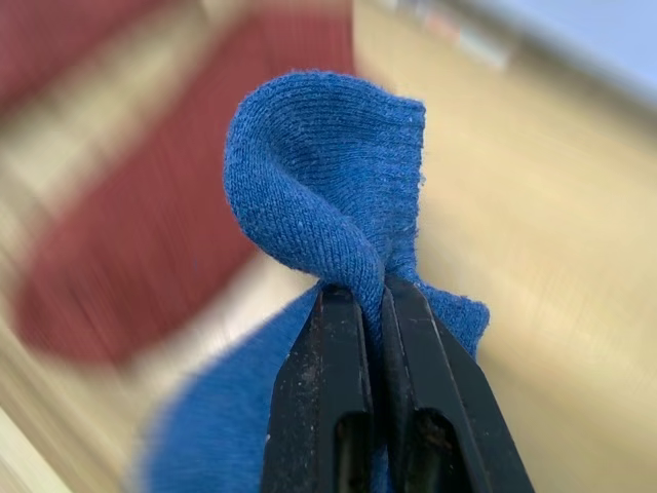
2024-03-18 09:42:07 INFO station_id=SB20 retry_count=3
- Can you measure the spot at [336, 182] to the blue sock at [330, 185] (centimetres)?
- 0.2cm
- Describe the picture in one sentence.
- Black gripper jaws pinch a blue ribbed sock above a pale wooden surface, with blurry dark red fabric items behind it.
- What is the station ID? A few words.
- Station ID SB20
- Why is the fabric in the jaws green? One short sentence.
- The fabric in the jaws is blue, not green.
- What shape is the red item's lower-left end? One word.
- Rounded
